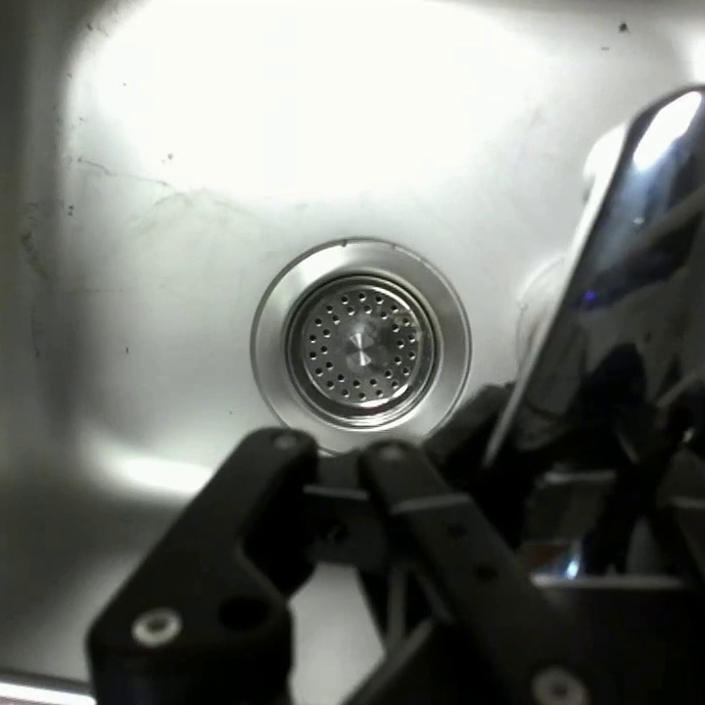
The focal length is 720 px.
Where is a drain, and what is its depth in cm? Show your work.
Position in the image: (360, 341)
Endpoints: (252, 361), (466, 325)
Size in the image = sqrt((466 - 252)**2 + (361 - 325)**2) = 217 px
Real size ~ 11.8 cm
Distance from the camera = focal length * real size / size in the image = 720 * 11.8 / 217 = 39.2 cm
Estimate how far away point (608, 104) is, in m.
0.37
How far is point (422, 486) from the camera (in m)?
0.11
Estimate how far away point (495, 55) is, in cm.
37.4
